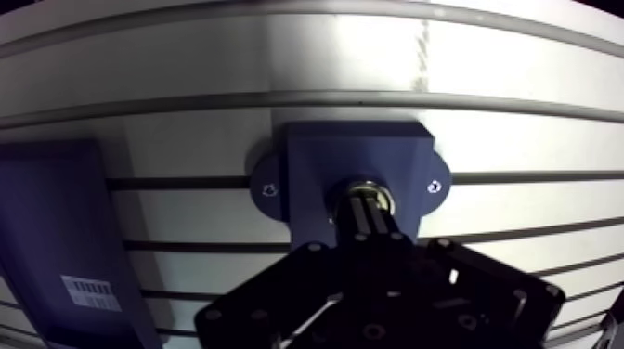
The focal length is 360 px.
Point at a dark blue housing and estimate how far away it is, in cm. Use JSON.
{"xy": [311, 172], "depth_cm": 17.9}
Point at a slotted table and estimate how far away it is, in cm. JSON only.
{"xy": [520, 139], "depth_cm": 19.6}
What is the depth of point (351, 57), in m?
0.175
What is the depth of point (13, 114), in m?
0.183
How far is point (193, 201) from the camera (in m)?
0.216
